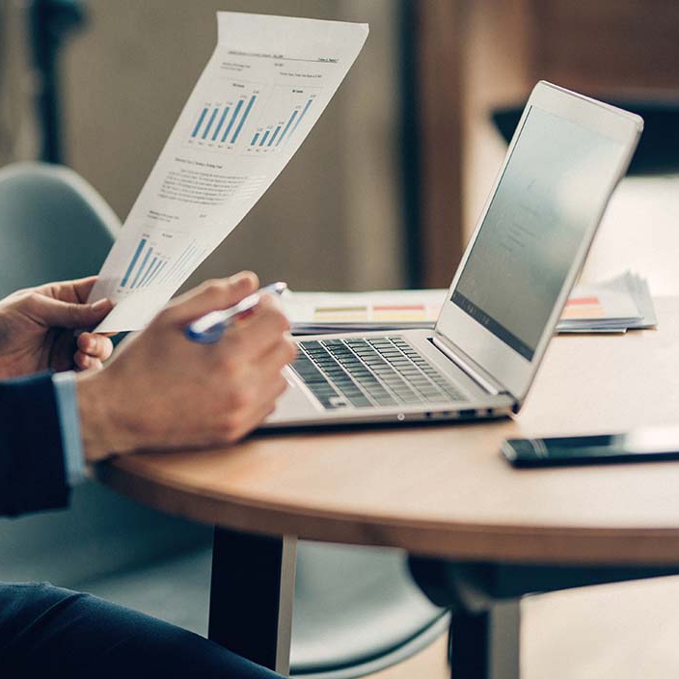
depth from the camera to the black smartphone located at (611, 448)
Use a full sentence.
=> The estimated depth of the black smartphone located at (611, 448) from the camera is 1134 mm.
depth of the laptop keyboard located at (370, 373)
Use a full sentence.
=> The estimated depth of the laptop keyboard located at (370, 373) from the camera is 1307 mm.
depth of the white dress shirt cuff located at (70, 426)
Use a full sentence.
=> The estimated depth of the white dress shirt cuff located at (70, 426) from the camera is 1118 mm.
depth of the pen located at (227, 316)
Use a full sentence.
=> The estimated depth of the pen located at (227, 316) from the camera is 1148 mm.
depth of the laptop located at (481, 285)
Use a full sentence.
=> The estimated depth of the laptop located at (481, 285) from the camera is 1359 mm.
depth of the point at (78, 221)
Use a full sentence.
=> The estimated depth of the point at (78, 221) from the camera is 1846 mm.
